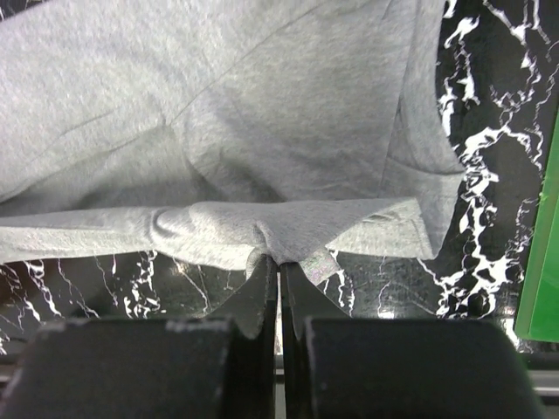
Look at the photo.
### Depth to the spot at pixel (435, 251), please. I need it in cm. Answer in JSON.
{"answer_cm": 28.6}

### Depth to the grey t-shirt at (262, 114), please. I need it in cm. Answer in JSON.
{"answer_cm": 27.3}

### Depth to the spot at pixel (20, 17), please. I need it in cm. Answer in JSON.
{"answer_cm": 27.5}

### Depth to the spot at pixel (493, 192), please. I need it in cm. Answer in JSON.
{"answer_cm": 26.5}

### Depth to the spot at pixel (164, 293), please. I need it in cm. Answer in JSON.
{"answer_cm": 37.0}

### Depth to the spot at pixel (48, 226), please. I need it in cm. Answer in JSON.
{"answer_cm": 31.5}

